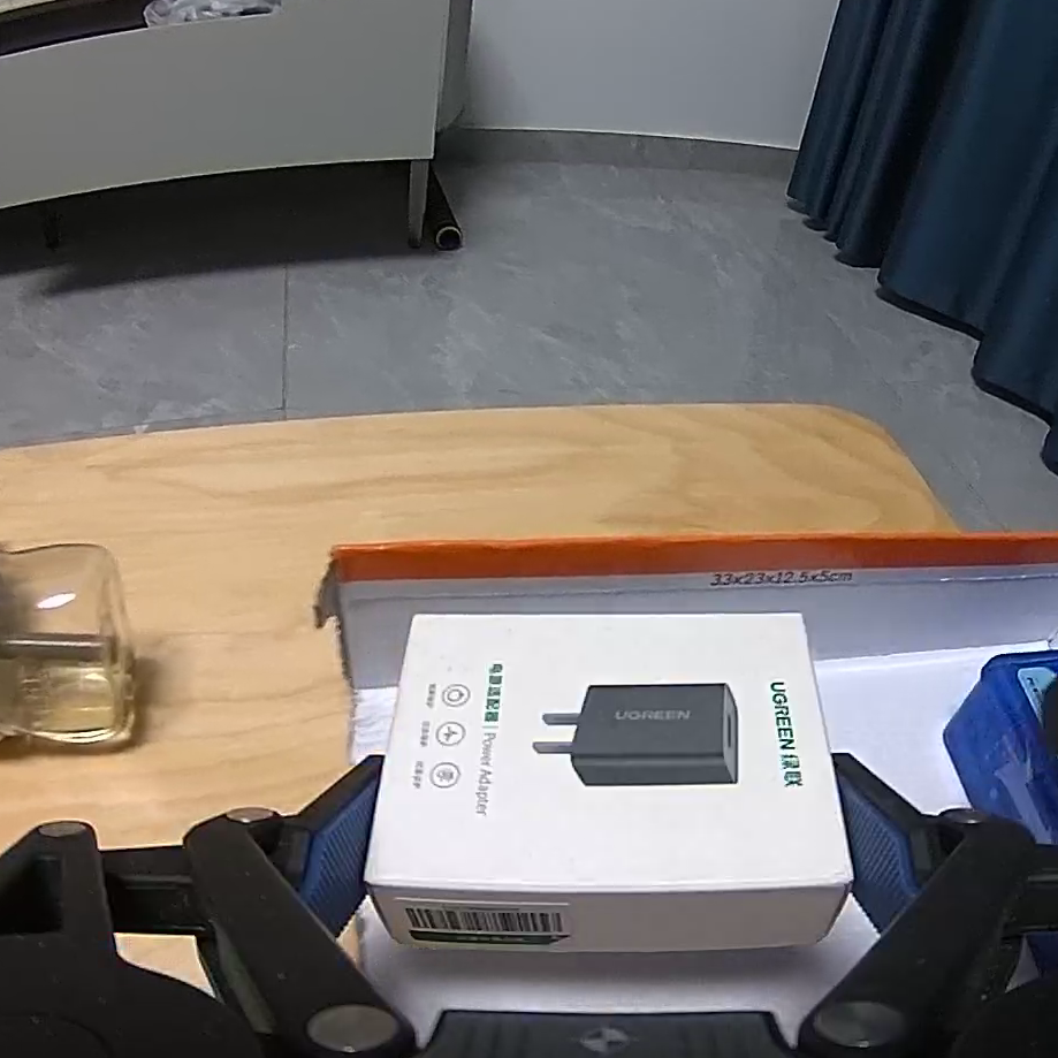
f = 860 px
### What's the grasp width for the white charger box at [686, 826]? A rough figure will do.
Approx. 7 centimetres.

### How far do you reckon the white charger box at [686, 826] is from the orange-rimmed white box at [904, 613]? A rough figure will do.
Approx. 13 centimetres.

